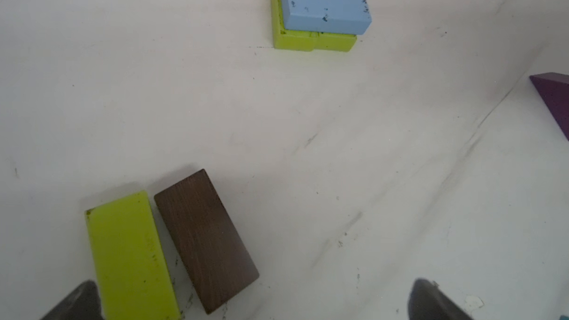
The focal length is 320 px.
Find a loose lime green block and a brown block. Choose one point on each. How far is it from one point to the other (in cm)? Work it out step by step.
Loose lime green block: pixel (129, 264), depth ≈ 14.8 cm
Brown block: pixel (205, 237), depth ≈ 15.9 cm
Offset across the image ≈ 3.5 cm
Depth offset = 15.9 − 14.8 = 1.1 cm
Straight-line distance = √(offset across the image² + depth offset²) = √(3.5² + 1.1²) = 3.7 cm
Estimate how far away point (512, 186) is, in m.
0.222
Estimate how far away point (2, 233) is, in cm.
15.7
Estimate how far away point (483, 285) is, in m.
0.189
